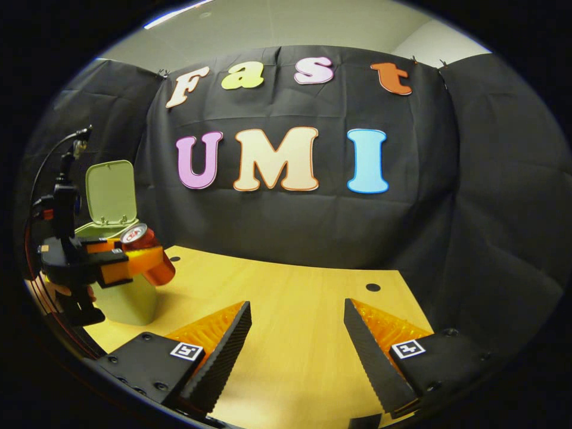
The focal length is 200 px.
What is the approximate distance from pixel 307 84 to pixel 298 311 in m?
1.02

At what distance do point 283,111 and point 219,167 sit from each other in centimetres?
40.0

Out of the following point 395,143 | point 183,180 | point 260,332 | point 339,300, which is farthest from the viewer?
point 183,180

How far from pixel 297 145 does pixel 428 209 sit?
0.65 metres

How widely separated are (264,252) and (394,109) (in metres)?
0.95

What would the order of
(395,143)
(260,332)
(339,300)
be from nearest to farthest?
(260,332) < (339,300) < (395,143)

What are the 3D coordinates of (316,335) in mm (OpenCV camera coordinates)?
(73, 330, 388)

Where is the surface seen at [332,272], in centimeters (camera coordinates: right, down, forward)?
(18.7, 26.3, 74.4)

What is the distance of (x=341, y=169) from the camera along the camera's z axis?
74.1 cm

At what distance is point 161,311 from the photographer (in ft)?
1.38

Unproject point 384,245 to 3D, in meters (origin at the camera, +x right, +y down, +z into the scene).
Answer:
(0.421, 0.141, 0.759)

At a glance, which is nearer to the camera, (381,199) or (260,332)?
(260,332)

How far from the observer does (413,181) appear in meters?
0.69

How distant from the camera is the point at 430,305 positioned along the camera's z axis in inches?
29.88

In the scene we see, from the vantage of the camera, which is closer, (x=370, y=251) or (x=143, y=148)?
(x=370, y=251)

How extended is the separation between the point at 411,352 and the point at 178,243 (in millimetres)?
1128

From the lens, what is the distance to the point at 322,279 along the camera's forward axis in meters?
0.69

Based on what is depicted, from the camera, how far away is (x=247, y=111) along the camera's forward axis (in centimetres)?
78.0

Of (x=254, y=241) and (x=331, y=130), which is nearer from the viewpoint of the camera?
(x=331, y=130)

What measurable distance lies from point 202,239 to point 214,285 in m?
0.38

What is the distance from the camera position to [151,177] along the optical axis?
0.93 m

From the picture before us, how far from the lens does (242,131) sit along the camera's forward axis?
794 millimetres

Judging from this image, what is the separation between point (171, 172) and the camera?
2.921ft
